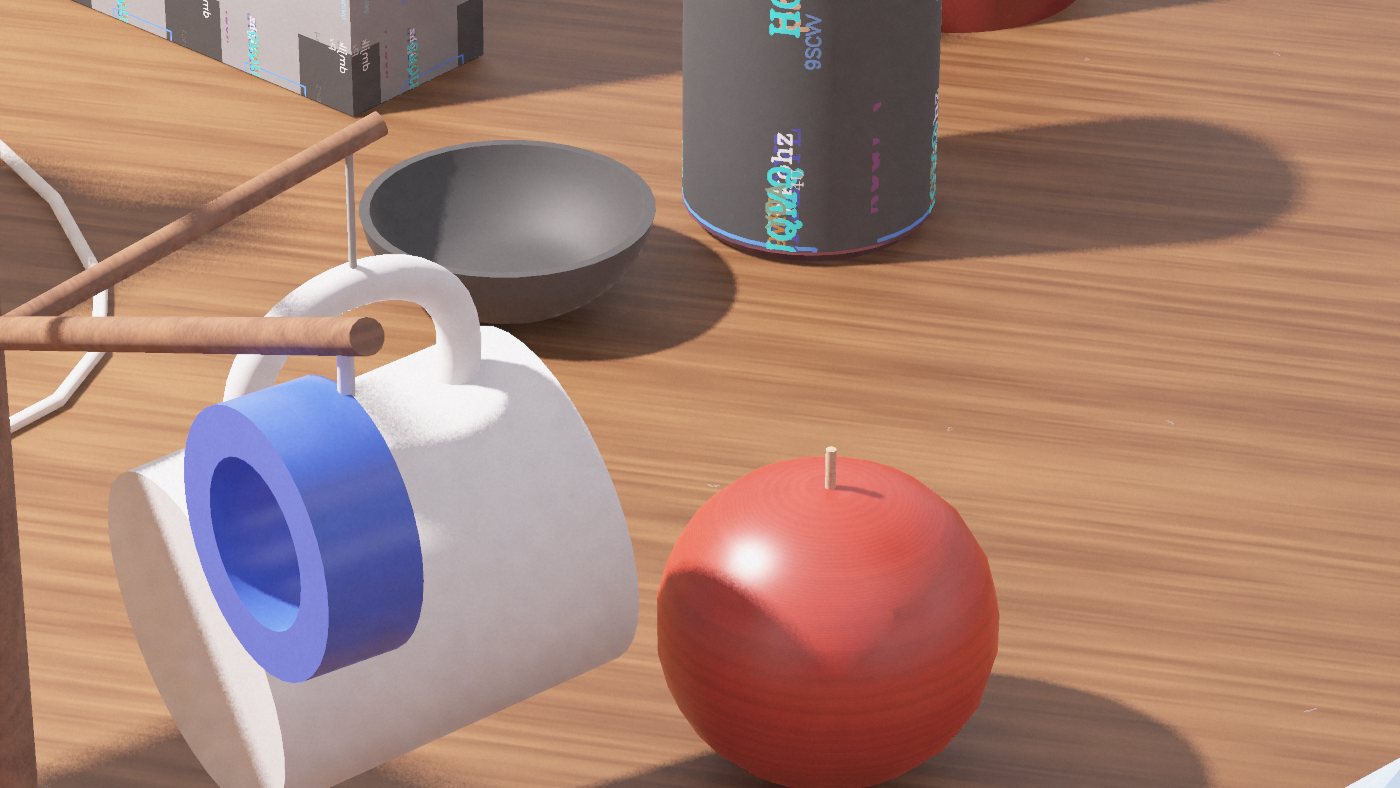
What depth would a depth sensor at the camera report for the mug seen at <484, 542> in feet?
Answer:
3.4 feet.
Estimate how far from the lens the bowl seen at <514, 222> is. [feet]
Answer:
4.5 feet.
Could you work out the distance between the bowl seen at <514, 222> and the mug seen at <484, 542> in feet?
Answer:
1.1 feet.
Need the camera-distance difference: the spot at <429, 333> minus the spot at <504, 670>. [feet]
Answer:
0.9 feet.
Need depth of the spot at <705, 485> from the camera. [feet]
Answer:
4.1 feet.
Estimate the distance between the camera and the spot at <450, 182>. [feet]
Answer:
4.5 feet.
